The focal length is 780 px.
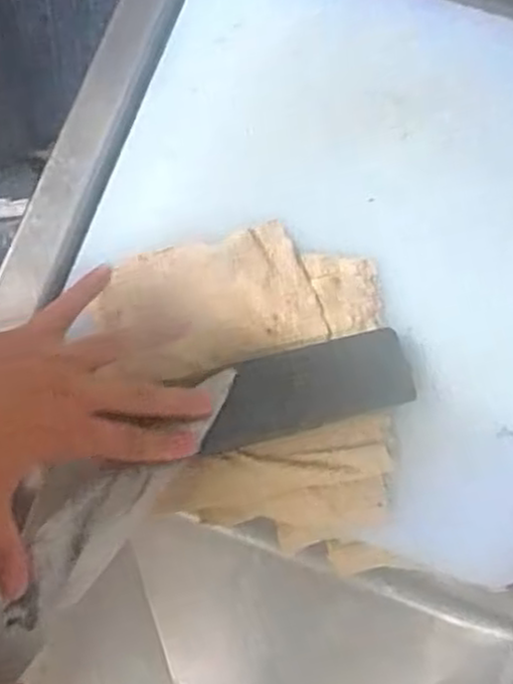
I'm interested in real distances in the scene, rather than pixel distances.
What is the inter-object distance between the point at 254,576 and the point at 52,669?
0.775 ft

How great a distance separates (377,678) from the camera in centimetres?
86.7

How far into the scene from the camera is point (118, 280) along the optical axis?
0.510 meters

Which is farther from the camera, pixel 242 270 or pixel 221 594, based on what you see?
pixel 221 594

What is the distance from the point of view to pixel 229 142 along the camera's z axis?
56.0 cm

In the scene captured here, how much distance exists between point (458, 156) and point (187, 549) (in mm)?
511

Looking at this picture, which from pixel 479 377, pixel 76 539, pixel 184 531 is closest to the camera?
pixel 76 539

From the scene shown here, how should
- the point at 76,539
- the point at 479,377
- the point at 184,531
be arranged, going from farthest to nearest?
the point at 184,531, the point at 479,377, the point at 76,539

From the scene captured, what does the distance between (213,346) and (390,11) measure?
28.1cm

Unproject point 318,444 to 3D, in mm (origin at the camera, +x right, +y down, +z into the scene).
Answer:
(38, 64, 501)

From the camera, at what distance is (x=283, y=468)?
49.4 centimetres

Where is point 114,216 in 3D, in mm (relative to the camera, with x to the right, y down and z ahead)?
(-99, -89, 535)

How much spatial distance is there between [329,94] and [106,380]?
0.273 metres

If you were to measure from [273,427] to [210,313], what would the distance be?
0.084 metres

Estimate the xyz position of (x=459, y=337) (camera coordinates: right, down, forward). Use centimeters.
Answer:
(13.4, -0.4, 54.8)

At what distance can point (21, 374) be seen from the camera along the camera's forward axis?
412 mm

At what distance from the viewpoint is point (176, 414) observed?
1.515 feet

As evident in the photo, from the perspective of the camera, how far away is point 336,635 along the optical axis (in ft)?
2.856

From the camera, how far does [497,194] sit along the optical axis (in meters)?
0.567

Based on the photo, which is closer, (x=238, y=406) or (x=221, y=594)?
(x=238, y=406)

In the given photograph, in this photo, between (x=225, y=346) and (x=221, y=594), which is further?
(x=221, y=594)

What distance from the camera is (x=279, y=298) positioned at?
522 mm

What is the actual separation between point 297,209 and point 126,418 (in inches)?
8.34
